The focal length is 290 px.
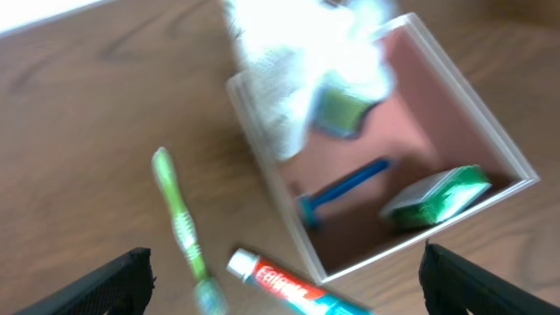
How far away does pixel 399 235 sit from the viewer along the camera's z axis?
27.7 cm

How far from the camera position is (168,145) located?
33.9cm

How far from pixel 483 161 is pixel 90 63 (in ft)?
1.542

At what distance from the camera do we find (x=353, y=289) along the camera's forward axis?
0.930 feet

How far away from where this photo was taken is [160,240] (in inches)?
11.91

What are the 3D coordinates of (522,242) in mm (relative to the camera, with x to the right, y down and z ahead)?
(252, 88, 297)

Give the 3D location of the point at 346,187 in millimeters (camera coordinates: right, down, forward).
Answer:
(72, 33, 313)

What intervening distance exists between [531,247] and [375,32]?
0.917 feet

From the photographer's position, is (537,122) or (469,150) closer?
(469,150)

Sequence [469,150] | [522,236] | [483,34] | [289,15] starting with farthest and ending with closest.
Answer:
[483,34] > [522,236] > [469,150] > [289,15]

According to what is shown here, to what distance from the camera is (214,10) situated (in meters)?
0.409

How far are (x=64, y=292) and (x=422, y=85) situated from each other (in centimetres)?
32.6

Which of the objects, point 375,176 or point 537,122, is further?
point 537,122

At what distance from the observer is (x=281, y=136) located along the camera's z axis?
25.1cm

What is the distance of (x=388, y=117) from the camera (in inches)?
13.66

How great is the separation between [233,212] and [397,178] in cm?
18.4

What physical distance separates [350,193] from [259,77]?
0.177 m

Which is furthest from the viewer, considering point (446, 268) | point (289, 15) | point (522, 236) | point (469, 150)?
point (522, 236)

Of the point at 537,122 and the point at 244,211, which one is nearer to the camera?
the point at 244,211

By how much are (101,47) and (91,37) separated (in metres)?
0.024

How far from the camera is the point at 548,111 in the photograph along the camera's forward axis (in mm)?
348

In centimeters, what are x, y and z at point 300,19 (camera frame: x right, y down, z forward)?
(1.0, -7.0, 14.6)

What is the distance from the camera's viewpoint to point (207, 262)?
0.966 ft
